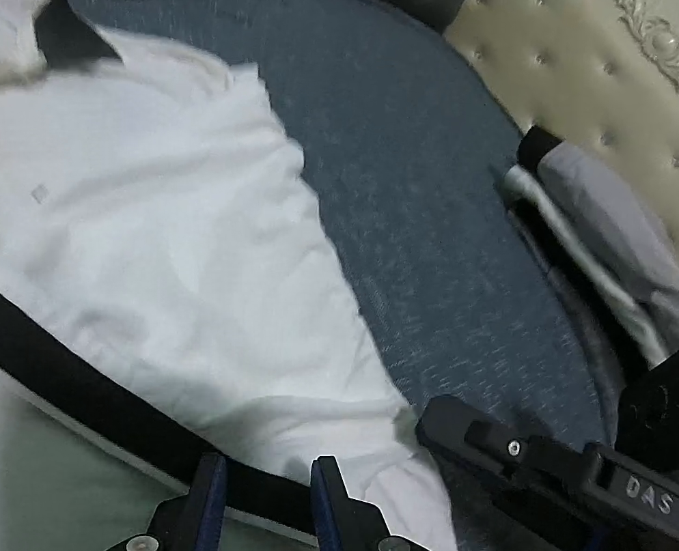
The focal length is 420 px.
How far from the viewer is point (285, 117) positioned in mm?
259

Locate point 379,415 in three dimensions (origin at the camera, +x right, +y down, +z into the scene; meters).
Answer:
(0.017, 0.057, 0.167)

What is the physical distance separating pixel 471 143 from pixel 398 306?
0.359 meters

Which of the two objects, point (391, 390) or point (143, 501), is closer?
point (143, 501)

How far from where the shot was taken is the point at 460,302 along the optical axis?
0.280 m

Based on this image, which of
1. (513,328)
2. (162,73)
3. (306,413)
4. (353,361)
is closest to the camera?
(306,413)

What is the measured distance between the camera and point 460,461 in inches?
5.89

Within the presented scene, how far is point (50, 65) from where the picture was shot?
0.484ft

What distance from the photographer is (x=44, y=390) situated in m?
0.085

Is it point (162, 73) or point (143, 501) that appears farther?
point (162, 73)

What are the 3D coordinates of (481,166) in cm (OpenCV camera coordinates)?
(17.3, -13.5, 48.1)

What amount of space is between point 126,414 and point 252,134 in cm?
13.6

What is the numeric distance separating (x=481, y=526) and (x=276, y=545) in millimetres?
130

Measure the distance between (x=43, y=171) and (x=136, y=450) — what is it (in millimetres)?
105

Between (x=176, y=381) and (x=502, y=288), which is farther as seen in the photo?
(x=502, y=288)

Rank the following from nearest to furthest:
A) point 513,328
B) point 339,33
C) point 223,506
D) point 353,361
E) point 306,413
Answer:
point 223,506
point 306,413
point 353,361
point 513,328
point 339,33

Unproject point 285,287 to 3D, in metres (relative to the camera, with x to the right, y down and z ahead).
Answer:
(-0.021, 0.004, 0.165)

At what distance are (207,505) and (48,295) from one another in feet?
0.256

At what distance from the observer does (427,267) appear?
274mm

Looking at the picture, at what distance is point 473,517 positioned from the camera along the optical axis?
18.7 cm

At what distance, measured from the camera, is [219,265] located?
0.151m

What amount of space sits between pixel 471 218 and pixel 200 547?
35.5cm

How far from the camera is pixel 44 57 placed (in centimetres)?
14.3
